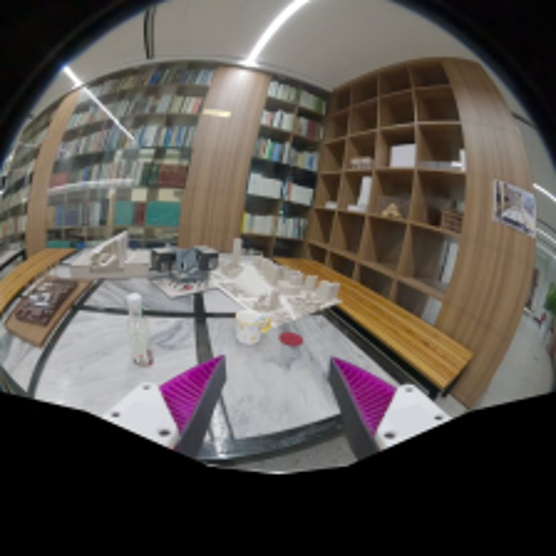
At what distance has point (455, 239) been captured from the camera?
1233 millimetres

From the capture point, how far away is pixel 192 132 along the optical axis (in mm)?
2015

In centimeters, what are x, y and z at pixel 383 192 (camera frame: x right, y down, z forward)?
(109.8, -88.8, 195.5)

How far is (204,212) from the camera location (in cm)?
241.1

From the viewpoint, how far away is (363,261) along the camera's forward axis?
6.804 ft

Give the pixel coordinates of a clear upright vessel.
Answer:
(137, 326)

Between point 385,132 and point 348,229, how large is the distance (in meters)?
1.331

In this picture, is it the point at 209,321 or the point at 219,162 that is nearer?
the point at 209,321

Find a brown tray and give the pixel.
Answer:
[43,306]

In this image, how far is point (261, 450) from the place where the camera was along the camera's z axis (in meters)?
0.337

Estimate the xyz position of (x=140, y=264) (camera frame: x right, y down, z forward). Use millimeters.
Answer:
(-776, -73, 1041)

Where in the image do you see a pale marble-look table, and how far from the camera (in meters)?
(249, 373), 0.574 meters

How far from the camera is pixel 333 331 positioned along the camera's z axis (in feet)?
2.933

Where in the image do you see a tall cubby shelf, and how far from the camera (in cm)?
(398, 174), 169.8 cm

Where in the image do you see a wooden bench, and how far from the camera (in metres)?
[378,321], 1.233 metres

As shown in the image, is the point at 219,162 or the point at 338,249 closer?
the point at 219,162

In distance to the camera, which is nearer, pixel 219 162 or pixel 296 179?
pixel 219 162

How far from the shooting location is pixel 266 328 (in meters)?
0.767

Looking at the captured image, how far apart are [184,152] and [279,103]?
146.7 cm

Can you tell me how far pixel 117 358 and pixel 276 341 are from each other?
0.549m

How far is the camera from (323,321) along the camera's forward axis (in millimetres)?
974

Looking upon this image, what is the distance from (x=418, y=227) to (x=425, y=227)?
0.555 ft
